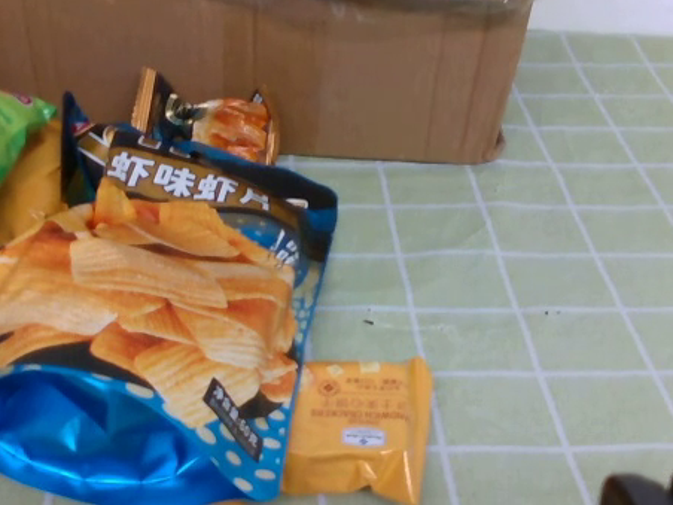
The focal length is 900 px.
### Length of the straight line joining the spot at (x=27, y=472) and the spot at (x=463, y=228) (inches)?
10.2 inches

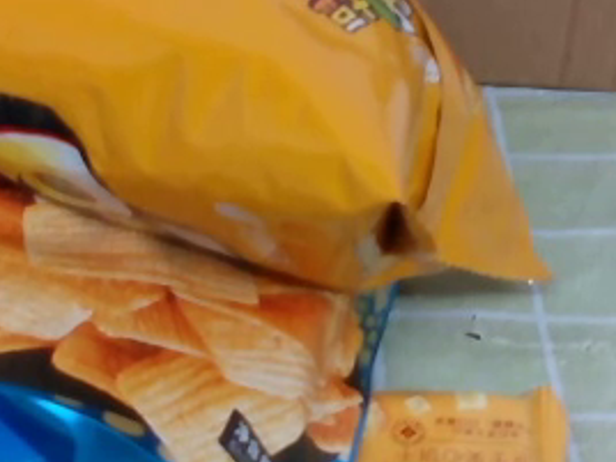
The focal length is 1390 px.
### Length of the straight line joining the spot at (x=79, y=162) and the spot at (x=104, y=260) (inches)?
1.3 inches

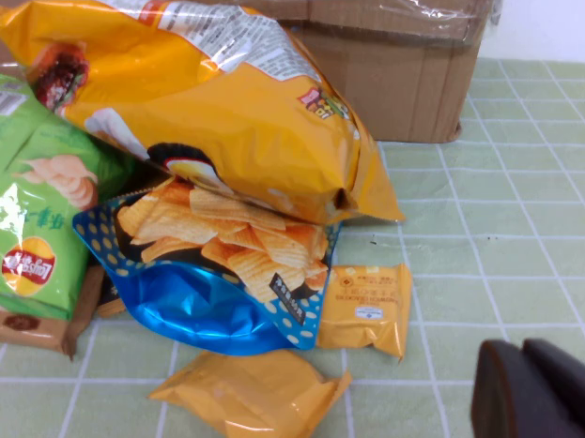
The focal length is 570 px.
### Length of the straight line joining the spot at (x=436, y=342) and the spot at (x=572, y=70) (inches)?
16.8 inches

